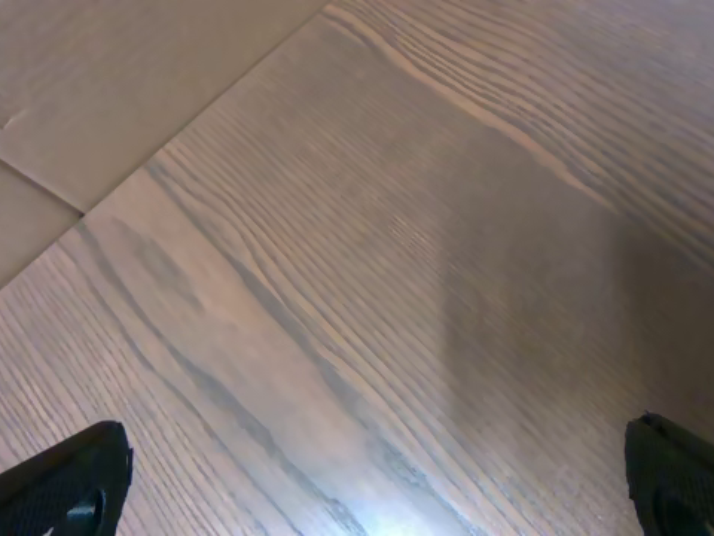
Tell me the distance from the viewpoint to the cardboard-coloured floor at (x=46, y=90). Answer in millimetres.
About 320 mm.
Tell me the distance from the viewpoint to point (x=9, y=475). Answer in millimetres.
About 75 mm.
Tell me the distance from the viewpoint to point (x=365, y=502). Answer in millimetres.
About 262 mm.
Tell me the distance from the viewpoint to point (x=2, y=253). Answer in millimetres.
About 365 mm.
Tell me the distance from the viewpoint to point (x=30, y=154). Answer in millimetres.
About 337 mm.
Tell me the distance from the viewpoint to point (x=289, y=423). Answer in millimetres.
About 288 mm.
